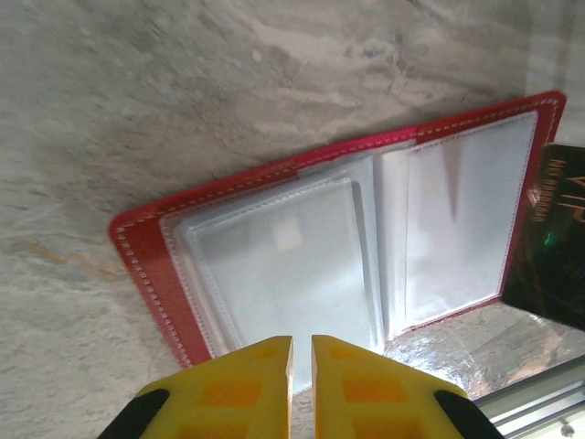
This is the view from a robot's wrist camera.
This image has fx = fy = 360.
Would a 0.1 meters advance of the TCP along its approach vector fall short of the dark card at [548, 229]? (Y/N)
N
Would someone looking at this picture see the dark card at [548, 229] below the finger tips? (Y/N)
N
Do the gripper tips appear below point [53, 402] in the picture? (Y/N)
N
